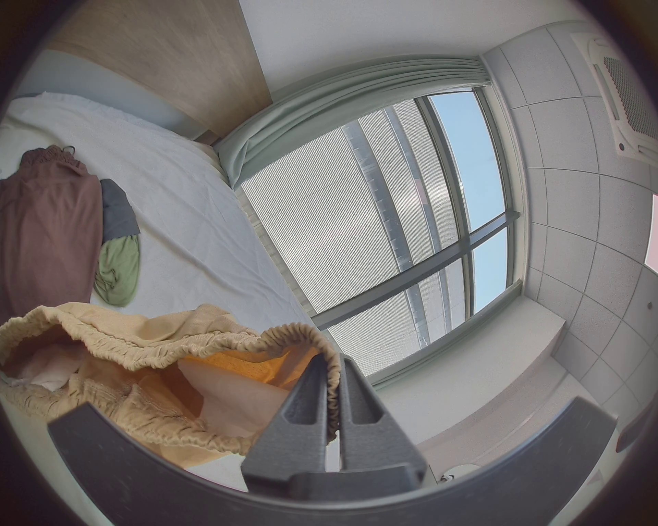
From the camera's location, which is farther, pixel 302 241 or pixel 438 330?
pixel 438 330

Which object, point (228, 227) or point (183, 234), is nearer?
point (183, 234)

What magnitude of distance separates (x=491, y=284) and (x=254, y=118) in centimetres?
298.1

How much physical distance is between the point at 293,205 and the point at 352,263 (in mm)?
662

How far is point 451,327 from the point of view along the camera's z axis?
1903mm

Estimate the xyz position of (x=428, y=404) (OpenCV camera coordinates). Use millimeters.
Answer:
(1024, 1447, 1371)

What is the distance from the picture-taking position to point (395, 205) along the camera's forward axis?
133.6cm

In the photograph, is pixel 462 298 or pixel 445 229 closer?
pixel 445 229

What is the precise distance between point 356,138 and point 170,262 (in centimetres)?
130.0

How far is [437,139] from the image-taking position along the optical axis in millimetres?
1158

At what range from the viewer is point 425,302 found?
1.651m

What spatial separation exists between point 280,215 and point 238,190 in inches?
13.56

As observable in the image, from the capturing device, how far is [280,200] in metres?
1.172

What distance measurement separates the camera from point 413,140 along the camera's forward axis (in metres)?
1.168

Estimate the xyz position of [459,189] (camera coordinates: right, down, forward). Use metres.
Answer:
(1.185, -0.673, 1.322)

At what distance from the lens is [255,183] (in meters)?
1.094

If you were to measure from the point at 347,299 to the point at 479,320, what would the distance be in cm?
171.7

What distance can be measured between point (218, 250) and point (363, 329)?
1.408m

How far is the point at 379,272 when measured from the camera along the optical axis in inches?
61.07

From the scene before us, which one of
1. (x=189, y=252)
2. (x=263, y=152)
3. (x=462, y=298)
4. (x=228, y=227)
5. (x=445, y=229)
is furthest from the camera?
(x=462, y=298)

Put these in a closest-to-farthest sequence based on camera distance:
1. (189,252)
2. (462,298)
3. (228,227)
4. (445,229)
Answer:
(189,252), (228,227), (445,229), (462,298)

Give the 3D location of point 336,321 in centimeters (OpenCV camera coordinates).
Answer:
(6.6, 50.6, 150.2)

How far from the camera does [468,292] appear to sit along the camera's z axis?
1759 mm
